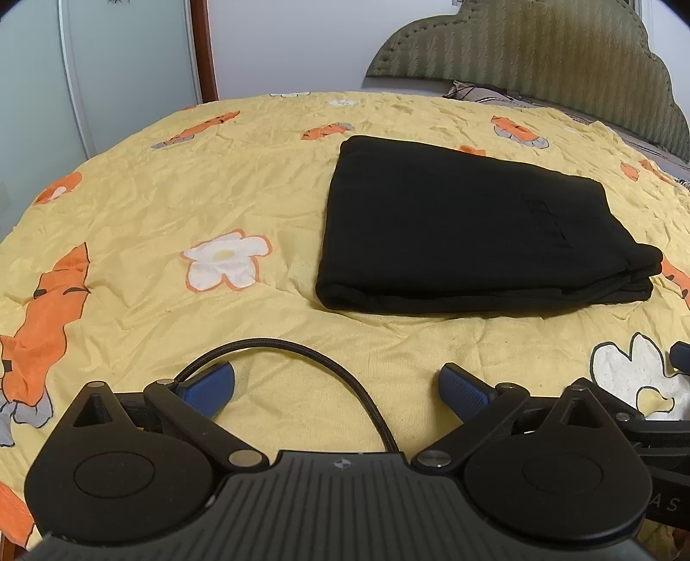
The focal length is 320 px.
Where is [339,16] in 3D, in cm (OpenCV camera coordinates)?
(-0.6, -114.0, 99.0)

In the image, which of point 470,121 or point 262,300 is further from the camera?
point 470,121

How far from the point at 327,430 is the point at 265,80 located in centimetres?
153.5

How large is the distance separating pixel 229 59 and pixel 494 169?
1467mm

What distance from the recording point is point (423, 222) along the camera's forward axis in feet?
0.662

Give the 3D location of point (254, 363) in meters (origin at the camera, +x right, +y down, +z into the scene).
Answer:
(-0.042, 0.037, 0.149)

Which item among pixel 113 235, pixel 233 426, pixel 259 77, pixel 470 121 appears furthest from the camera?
pixel 259 77

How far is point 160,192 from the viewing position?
297mm

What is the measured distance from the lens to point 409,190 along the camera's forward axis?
23.7cm

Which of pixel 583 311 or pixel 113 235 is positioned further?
pixel 113 235

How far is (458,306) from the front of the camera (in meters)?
0.163

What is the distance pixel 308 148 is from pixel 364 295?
0.271 meters

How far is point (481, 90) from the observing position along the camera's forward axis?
3.213 feet

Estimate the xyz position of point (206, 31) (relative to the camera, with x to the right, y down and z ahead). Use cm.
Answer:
(-60.7, -115.9, 100.8)

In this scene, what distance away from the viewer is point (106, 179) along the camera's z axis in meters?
0.339

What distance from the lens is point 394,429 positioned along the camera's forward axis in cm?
12.5

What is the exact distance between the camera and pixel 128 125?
0.794 m

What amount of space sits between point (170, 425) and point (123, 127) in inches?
43.94

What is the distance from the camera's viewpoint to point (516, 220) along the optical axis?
8.09 inches

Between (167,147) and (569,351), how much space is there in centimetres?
54.8

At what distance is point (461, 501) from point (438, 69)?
1.488 m

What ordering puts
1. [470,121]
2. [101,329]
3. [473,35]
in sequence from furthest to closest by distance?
[473,35] > [470,121] > [101,329]
